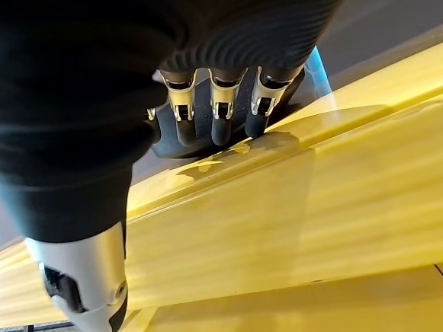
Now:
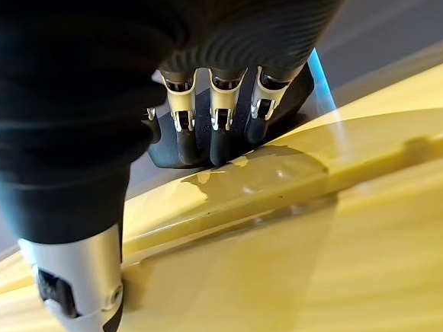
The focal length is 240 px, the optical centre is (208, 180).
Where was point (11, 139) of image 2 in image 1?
on the gripper
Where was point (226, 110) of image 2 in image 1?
[226, 104]
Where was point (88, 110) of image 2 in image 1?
on the gripper
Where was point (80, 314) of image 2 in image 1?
on the gripper
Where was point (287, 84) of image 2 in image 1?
on the gripper
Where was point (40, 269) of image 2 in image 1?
on the gripper
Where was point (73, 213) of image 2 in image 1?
on the gripper
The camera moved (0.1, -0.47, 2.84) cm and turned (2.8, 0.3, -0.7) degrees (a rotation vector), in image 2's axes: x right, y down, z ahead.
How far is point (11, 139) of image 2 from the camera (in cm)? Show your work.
In image 1: it moves with the camera, so can't triangulate
Estimated depth ≈ 4.7 cm
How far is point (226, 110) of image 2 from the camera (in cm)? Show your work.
In image 1: (226, 104)
Lens distortion: small
Without the rotation = (226, 104) rotated by (-2.8, -0.3, 0.7) degrees = (225, 117)
Parallax in y = 117 − 110 = 7 px, too small to triangulate
Estimated depth ≈ 15.2 cm
